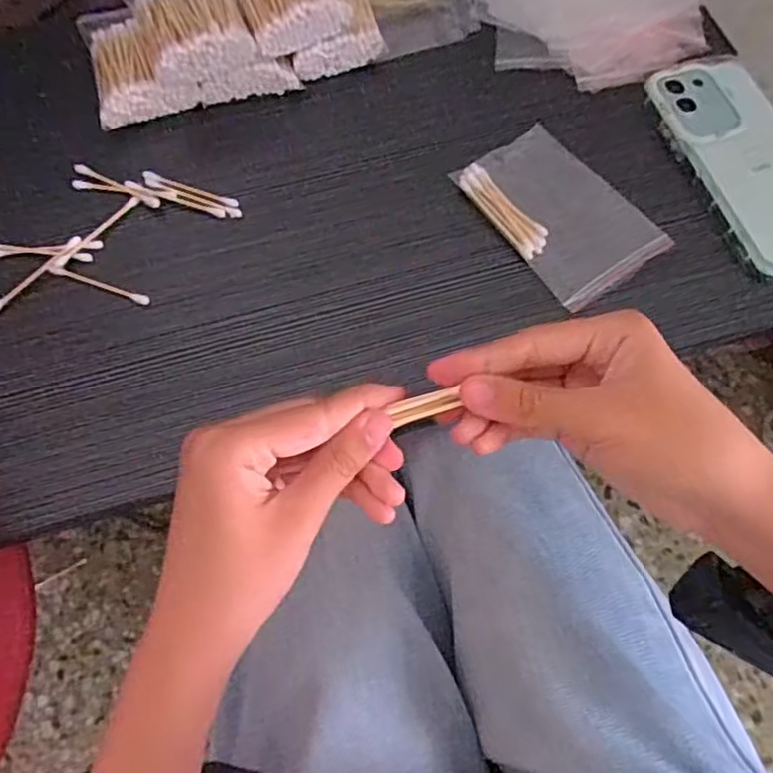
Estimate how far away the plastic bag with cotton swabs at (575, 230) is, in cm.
41.2
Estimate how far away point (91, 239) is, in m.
0.414
